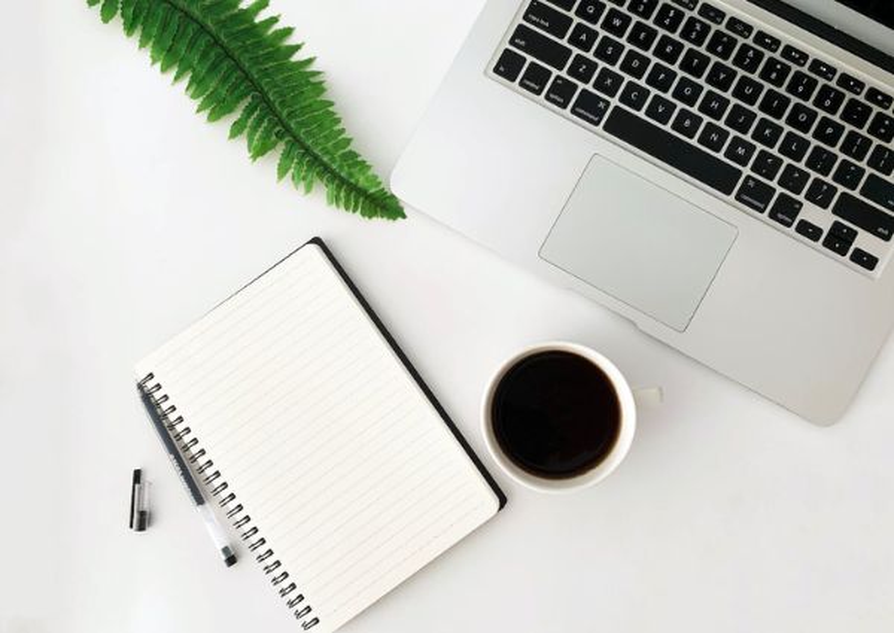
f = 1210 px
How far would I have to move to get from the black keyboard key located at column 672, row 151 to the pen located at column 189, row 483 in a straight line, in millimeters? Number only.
387

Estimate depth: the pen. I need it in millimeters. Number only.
815

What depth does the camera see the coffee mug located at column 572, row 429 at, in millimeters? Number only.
774

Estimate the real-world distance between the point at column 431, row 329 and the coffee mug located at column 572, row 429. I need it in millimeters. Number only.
118

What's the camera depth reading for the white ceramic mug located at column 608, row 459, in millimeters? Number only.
751

